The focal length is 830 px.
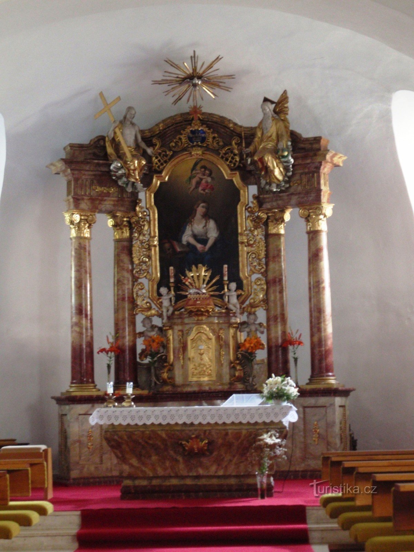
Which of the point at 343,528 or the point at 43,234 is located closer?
the point at 343,528

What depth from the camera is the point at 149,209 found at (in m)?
13.8

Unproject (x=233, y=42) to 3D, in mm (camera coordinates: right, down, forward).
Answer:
(394, -3481, 12430)

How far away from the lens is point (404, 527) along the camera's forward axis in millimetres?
6016

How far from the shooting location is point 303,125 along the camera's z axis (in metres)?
14.3

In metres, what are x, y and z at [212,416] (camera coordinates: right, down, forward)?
(0.07, 1.76, 10.45)

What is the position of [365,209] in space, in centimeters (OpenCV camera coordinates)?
(271, -114, 1423)

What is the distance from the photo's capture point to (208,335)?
43.0 feet

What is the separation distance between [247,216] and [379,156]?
244 cm

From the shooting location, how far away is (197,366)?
43.0ft

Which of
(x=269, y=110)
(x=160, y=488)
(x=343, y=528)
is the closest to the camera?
(x=343, y=528)

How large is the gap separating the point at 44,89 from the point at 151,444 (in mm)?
5636

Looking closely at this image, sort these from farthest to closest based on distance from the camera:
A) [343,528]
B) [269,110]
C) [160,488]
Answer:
[269,110] → [160,488] → [343,528]

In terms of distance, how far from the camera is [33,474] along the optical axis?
9875mm

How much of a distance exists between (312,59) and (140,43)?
263 cm

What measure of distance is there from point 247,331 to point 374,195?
3220mm

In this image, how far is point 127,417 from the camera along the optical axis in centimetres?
1050

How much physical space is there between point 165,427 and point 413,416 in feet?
15.4

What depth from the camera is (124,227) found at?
1372cm

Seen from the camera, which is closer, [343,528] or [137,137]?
[343,528]

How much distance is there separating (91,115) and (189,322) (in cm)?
381

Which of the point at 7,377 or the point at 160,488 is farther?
the point at 7,377

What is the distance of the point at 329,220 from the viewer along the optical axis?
48.1 feet
